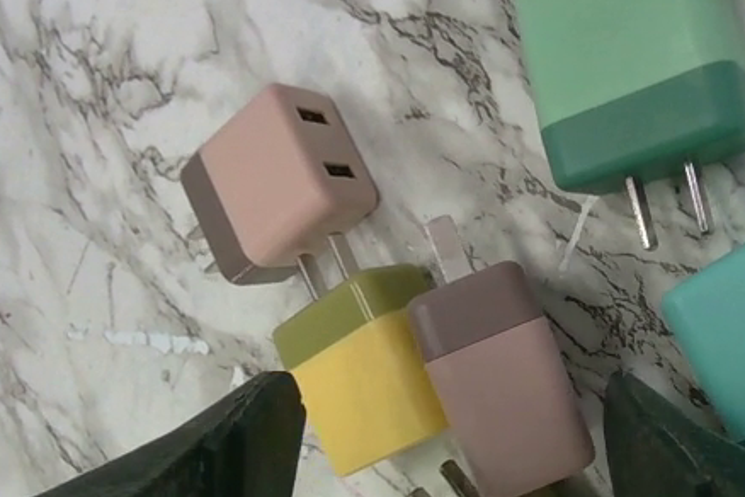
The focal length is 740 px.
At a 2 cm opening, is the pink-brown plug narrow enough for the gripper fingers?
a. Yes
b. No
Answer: b.
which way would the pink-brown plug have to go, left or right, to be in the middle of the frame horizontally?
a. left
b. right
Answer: a.
